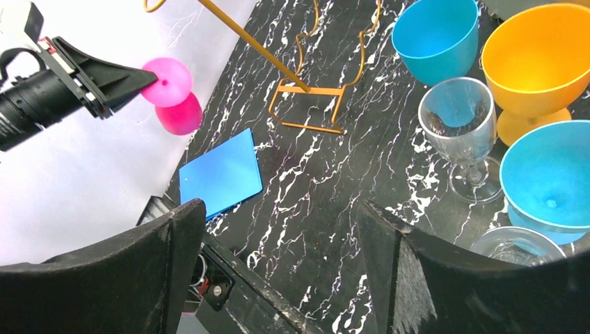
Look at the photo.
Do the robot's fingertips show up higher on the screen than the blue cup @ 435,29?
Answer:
No
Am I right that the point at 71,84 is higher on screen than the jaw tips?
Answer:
Yes
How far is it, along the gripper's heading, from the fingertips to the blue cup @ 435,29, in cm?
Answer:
27.1 cm
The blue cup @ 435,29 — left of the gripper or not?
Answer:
No
